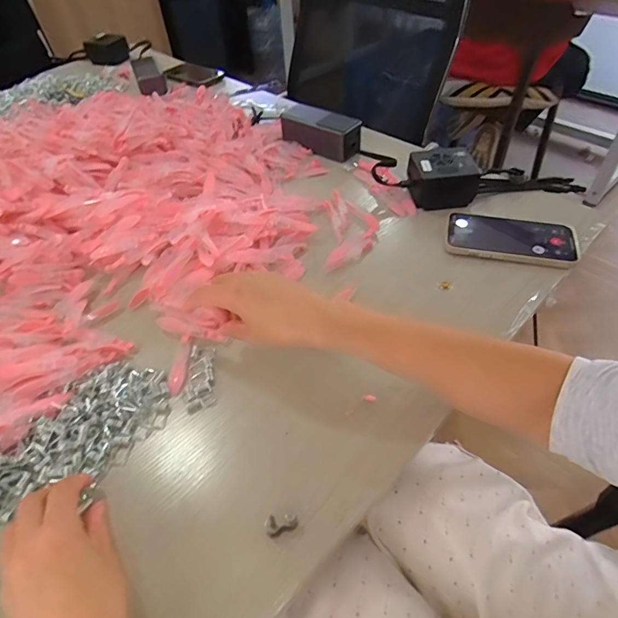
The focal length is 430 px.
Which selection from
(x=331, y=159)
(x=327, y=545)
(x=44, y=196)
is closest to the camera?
(x=327, y=545)

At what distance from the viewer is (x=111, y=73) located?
0.957 meters

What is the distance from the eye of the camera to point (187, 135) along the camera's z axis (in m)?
0.678

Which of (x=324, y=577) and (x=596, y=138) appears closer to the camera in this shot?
(x=324, y=577)

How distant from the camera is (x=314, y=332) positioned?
333 mm

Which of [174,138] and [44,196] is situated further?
[174,138]

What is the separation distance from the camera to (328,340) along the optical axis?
1.089 ft

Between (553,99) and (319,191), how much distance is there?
1.273m

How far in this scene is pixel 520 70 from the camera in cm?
131.2

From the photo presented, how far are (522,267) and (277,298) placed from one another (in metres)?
0.310

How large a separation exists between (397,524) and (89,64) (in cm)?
117.3

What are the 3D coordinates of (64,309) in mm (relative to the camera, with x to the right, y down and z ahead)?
(-276, 1, 481)

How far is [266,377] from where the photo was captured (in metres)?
0.400

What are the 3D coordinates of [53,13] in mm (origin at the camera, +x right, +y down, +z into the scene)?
(-1203, -1391, 2009)

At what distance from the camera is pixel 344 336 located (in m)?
0.330

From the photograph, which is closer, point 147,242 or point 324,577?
point 324,577

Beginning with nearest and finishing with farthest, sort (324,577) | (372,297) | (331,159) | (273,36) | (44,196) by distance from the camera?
1. (324,577)
2. (372,297)
3. (44,196)
4. (331,159)
5. (273,36)

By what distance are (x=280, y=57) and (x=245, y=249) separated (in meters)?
2.448

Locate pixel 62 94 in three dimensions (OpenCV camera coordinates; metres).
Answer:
(-0.449, -0.390, 0.776)

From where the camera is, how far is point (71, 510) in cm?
28.8

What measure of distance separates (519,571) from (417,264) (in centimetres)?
31.3

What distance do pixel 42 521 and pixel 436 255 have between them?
44.6 centimetres

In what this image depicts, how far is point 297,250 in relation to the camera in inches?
20.28
